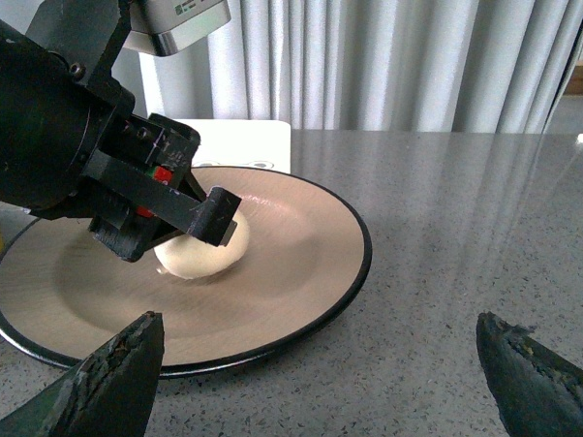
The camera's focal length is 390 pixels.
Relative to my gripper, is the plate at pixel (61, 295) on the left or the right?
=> left
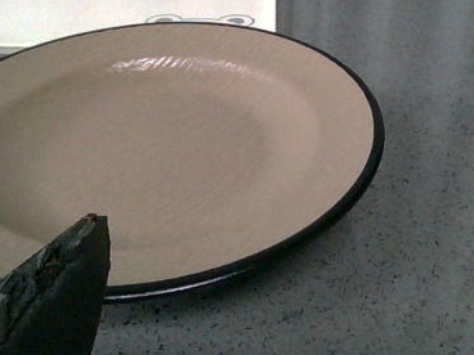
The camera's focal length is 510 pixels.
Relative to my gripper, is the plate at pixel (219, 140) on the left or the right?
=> left
